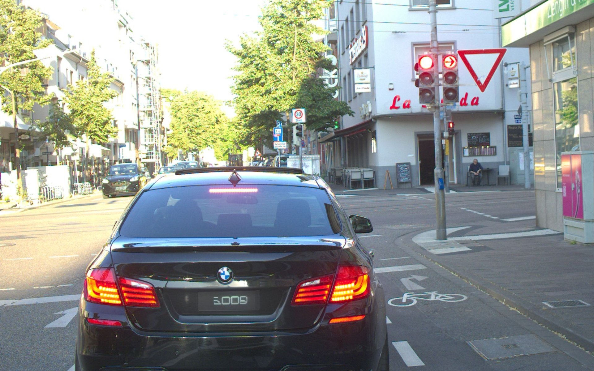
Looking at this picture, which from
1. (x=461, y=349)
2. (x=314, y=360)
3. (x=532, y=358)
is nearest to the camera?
(x=314, y=360)

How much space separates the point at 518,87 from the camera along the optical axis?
47.1 m

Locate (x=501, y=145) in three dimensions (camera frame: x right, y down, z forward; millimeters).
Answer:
(9106, -1604, 46855)

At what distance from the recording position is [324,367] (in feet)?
18.1

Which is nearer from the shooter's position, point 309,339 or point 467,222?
point 309,339

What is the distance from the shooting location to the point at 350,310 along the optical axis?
5654 mm

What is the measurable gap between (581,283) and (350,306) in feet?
20.2

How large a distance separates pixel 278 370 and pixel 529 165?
42461 millimetres

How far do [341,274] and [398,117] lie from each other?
41507 millimetres

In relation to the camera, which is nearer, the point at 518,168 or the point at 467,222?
the point at 467,222

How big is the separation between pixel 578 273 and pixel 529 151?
35399mm

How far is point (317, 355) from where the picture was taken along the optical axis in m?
5.56

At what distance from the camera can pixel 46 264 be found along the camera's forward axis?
16042 mm

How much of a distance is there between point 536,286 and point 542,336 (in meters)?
2.75

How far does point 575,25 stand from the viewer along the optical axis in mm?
15999

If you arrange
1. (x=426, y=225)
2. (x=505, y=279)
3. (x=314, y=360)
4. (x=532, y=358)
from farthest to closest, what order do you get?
(x=426, y=225) → (x=505, y=279) → (x=532, y=358) → (x=314, y=360)

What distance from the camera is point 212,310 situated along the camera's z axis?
5585 millimetres

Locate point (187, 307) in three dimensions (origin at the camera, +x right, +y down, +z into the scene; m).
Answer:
(-0.57, 0.67, 5.68)

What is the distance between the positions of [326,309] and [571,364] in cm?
261

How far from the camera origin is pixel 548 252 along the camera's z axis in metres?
14.9

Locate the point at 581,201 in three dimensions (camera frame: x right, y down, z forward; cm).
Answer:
(421, 28, 1557)

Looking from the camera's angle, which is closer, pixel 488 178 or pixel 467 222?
pixel 467 222

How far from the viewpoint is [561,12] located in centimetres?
1602
